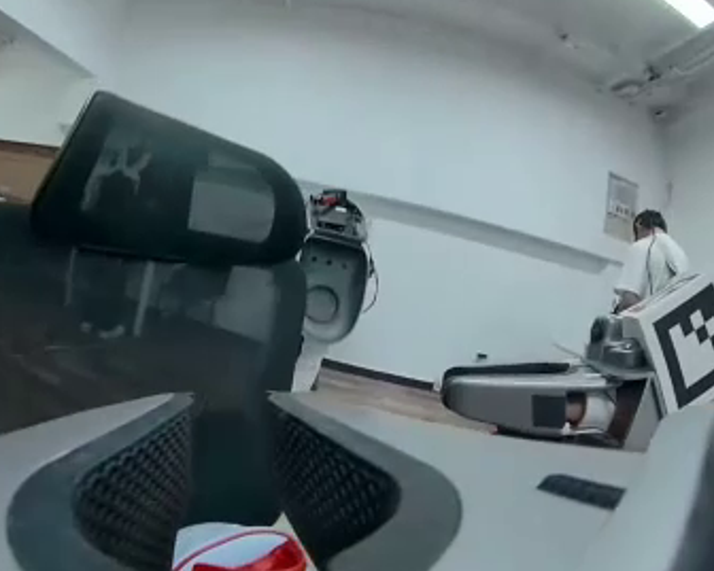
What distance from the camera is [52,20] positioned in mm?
1140

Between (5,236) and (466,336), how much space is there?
303.2 centimetres

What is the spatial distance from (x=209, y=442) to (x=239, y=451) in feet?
0.210

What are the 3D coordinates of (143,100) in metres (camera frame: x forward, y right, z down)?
(2.119, -1.821, -1.673)

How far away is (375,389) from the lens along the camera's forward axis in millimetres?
2648

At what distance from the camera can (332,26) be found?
229.2 cm

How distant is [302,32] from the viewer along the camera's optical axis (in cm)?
226.0

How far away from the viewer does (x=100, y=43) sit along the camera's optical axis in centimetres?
175.0

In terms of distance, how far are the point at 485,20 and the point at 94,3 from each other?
3470mm

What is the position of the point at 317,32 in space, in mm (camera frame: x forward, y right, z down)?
(2281, -188, -2156)

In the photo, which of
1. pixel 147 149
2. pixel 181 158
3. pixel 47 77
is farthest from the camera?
pixel 47 77

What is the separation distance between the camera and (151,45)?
6.651ft

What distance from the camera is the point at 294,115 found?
2.375 meters

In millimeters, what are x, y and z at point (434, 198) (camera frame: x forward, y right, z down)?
(2638, 645, -682)

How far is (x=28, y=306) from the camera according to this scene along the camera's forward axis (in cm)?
18.7

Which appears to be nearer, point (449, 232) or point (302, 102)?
point (302, 102)

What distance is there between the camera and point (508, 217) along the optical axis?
2.744 metres

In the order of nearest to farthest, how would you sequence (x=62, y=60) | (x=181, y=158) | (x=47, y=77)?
(x=181, y=158)
(x=62, y=60)
(x=47, y=77)

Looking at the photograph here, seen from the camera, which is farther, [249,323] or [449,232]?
[449,232]

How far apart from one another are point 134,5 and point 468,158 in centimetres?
352.0

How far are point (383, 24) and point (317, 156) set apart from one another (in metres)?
1.363

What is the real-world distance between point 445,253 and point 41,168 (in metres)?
4.037
